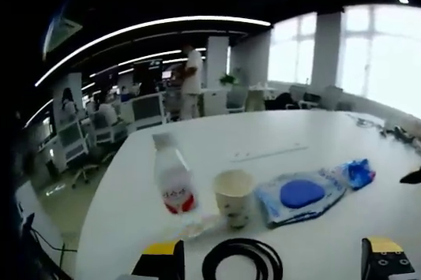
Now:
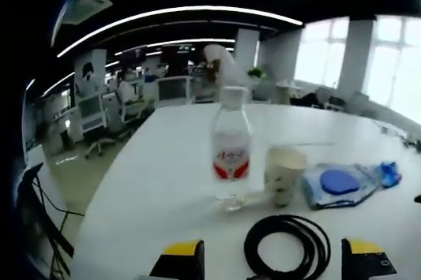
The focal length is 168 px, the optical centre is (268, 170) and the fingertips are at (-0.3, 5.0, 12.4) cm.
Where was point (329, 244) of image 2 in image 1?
[281, 264]
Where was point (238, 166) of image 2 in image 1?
[184, 201]
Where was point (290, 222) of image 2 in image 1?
[244, 245]
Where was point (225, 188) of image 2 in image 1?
[179, 220]
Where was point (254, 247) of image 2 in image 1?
[212, 271]
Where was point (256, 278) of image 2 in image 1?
out of view
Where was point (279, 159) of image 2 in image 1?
[224, 187]
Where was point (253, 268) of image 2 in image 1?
out of view
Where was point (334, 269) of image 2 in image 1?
out of view
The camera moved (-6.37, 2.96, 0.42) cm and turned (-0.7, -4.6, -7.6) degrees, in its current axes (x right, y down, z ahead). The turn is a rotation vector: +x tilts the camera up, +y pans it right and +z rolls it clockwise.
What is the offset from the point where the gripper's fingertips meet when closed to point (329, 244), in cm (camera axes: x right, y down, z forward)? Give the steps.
Match in image 1: (281, 264)
Lens distortion: too large to triangulate
Depth ≈ 19.8 cm
Right of the camera ≈ 8.2 cm
Down from the camera ≈ 9.9 cm
From the fingertips = (right, down, depth) - fingertips = (8.2, 9.9, 19.8) - (-0.3, 5.0, 12.4) = (8.5, 4.9, 7.4) cm
If I closed now, would that point be between the fingertips? no
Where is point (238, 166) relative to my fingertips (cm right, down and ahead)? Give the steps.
Match in image 1: (184, 201)
Lens distortion: too large to triangulate
Depth ≈ 20.8 cm
Right of the camera = (x - centre x) · depth / focal length = (238 - 268) · 20.8 / 168 = -3.7 cm
Down from the camera = (y - centre y) · depth / focal length = (166 - 170) · 20.8 / 168 = -0.5 cm
From the fingertips = (right, down, depth) - fingertips = (-3.7, -0.5, 20.8) - (-0.3, 5.0, 12.4) = (-3.4, -5.5, 8.4) cm
If I closed now, would that point be between the fingertips? no
